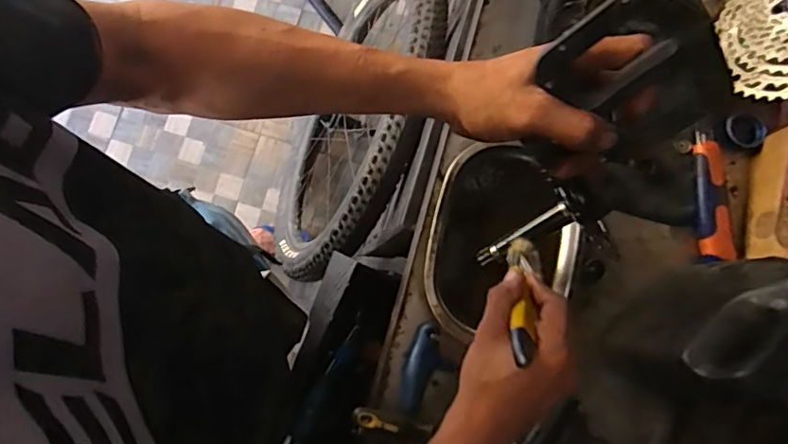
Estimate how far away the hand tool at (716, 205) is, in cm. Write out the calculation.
Edges: (701, 133), (719, 261)
True span across the line of sight ≈ 13.8 cm
Span in the image = √((719 - 701)² + (261 - 133)²) = 129 px
Focal length ≈ 530 px
Depth = focal length × true span / span in the image = 530 × 13.8 / 129 = 56.7 cm
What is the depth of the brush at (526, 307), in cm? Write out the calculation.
Edges: (521, 238), (526, 367)
True span across the line of sight ≈ 11.1 cm
Span in the image = √((526 - 521)² + (367 - 238)²) = 129 px
Depth = focal length × true span / span in the image = 530 × 11.1 / 129 = 45.6 cm
